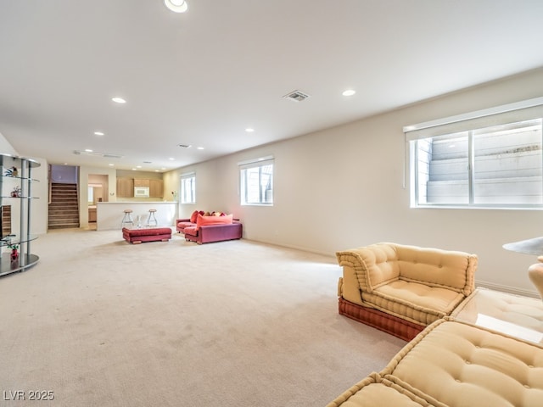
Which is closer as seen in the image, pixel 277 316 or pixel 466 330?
pixel 466 330

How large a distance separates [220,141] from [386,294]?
5.13 meters

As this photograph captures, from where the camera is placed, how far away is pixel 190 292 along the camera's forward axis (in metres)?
2.97

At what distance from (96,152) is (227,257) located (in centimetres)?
570

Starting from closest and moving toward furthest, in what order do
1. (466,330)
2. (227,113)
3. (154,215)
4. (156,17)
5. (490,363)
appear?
(490,363)
(466,330)
(156,17)
(227,113)
(154,215)

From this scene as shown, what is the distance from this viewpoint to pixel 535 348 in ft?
3.90

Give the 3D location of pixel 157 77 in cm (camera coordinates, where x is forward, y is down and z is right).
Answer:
(294, -154, -139)

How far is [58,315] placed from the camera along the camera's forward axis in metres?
2.34

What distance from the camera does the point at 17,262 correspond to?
12.7 ft

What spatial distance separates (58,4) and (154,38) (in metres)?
0.67

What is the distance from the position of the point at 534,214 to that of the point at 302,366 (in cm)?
322

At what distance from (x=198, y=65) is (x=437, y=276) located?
325cm

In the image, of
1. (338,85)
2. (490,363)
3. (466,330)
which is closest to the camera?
(490,363)

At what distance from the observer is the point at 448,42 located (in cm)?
229

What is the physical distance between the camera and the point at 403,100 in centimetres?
355

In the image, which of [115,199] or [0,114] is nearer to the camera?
[0,114]

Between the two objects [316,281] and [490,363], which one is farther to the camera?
[316,281]

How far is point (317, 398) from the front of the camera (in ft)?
4.49

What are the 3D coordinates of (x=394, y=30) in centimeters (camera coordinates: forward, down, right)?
(212, -153, 108)

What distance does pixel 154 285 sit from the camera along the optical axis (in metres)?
3.20

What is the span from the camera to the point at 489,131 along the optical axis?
10.5 feet

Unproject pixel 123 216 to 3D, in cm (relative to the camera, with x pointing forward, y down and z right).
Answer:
(935, 51, -576)

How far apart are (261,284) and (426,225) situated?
2.58 meters
